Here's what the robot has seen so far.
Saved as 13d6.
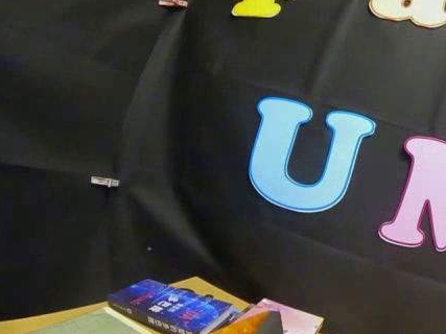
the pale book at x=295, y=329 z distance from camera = 65.8 cm
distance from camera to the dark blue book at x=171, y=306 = 74.7 cm
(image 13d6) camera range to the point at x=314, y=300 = 87.5 cm
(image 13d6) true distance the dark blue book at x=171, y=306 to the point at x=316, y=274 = 40.8 cm
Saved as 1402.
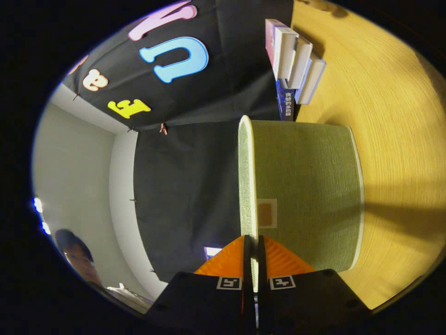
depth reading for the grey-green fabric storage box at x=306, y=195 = 15.8 cm
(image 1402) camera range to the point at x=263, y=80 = 74.2 cm
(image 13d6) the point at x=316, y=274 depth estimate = 87.7 cm
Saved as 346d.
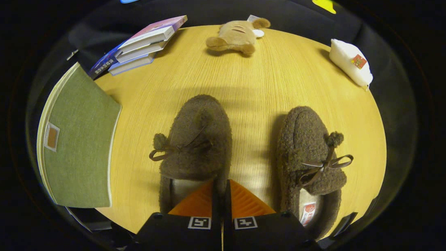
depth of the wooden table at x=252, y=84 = 24.8 cm
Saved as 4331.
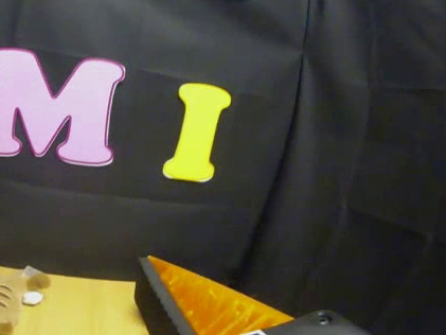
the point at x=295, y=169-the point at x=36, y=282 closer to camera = the point at x=36, y=282
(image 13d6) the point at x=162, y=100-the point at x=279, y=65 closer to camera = the point at x=279, y=65
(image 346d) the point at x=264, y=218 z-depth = 6.1 cm
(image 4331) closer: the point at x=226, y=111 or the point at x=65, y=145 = the point at x=65, y=145
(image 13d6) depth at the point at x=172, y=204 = 124.1 cm
